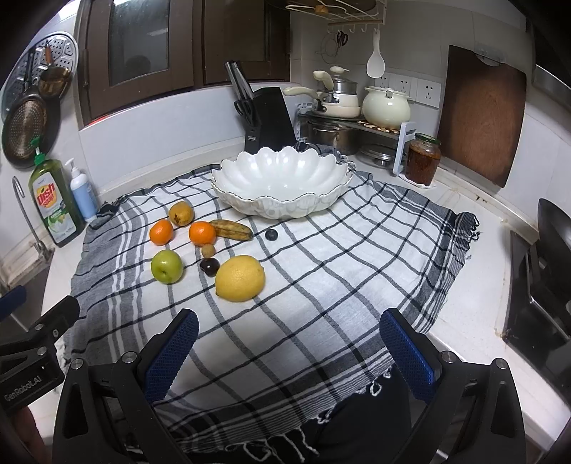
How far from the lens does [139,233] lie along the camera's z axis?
377 millimetres

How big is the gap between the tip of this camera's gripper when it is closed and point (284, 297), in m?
0.147

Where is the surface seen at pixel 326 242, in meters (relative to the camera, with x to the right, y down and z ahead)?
(0.061, -0.005, 0.356)

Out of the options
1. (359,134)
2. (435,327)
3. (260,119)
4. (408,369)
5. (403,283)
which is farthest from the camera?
(359,134)

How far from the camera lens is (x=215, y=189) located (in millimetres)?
372

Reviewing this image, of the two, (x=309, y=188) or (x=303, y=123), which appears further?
(x=303, y=123)

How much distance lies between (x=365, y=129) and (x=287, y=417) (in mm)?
690

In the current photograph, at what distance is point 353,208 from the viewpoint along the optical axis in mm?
439

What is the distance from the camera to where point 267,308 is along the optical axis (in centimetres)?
26.1

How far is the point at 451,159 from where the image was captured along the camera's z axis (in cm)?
51.9

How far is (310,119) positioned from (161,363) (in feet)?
2.647

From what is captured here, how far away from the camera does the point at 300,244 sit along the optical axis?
35.2cm

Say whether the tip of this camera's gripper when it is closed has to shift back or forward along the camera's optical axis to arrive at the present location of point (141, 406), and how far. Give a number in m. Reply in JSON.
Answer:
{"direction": "back", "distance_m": 0.091}

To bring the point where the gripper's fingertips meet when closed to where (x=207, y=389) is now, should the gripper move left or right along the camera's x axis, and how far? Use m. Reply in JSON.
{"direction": "left", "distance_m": 0.086}

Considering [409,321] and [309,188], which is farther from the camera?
[309,188]

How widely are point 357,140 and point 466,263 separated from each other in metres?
0.561

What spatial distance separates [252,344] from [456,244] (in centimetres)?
41.3

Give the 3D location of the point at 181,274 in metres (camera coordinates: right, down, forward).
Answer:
(-0.152, 0.042, 0.284)

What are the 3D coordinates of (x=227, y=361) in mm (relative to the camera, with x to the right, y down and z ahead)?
(-66, 126, 209)

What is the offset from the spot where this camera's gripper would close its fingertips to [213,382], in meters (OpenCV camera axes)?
(-0.080, 0.108, 0.060)

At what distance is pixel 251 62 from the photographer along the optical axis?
58.2cm

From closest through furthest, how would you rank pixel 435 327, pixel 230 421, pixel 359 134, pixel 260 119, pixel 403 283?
pixel 230 421
pixel 435 327
pixel 403 283
pixel 260 119
pixel 359 134

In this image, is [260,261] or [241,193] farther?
[241,193]

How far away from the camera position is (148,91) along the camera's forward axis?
16.51 inches

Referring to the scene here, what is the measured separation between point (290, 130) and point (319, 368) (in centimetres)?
67.5

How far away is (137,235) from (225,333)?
301mm

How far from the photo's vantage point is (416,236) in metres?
0.367
